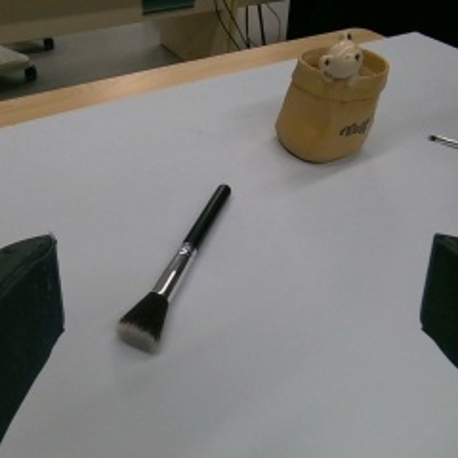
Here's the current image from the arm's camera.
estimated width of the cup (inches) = 2.9
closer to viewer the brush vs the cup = brush
